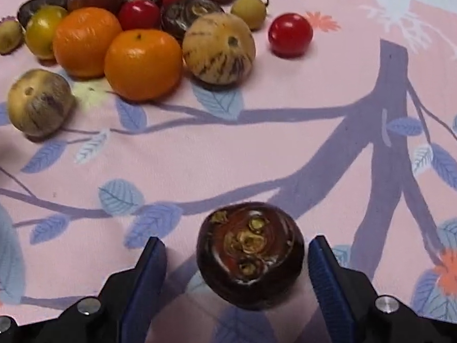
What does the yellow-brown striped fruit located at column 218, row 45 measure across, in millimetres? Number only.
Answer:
41
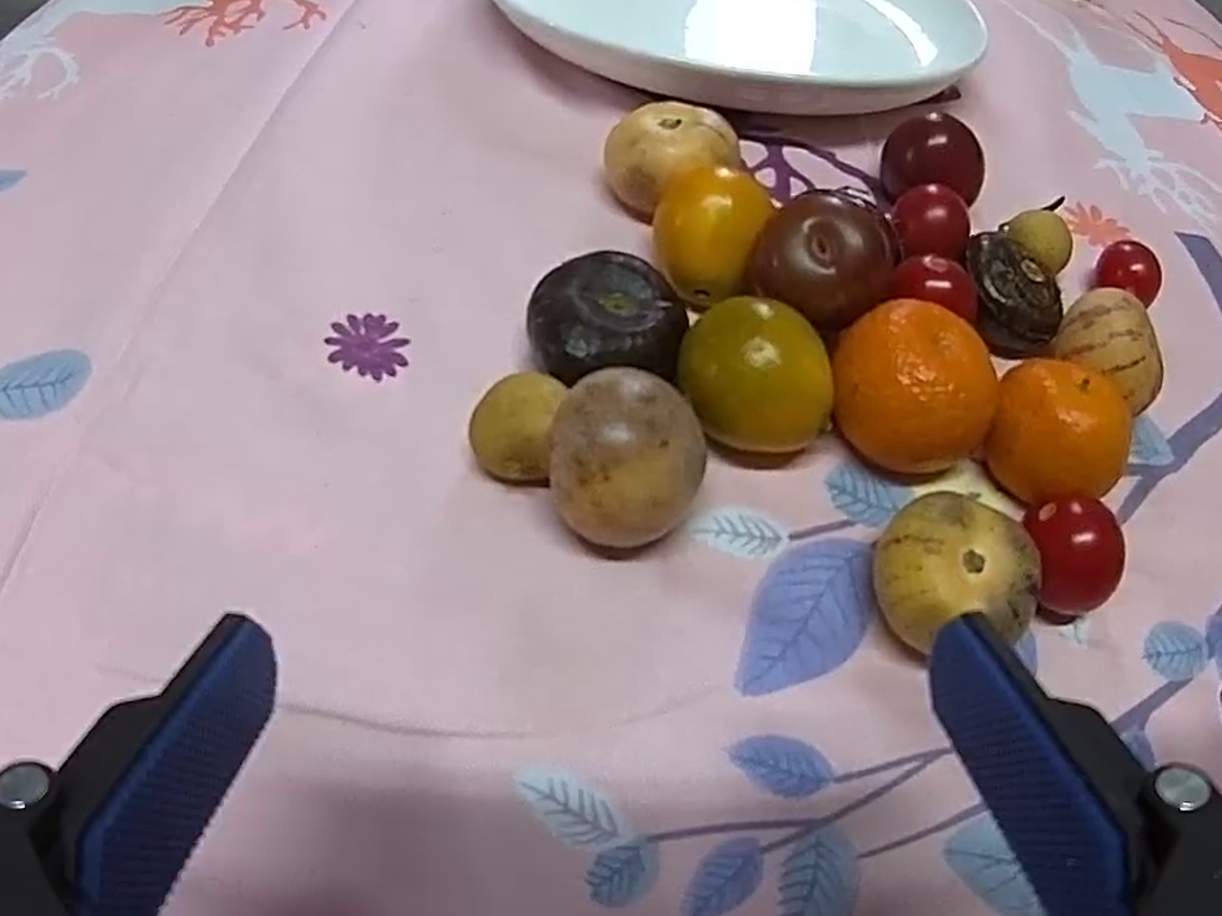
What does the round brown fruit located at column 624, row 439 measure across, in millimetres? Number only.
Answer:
35
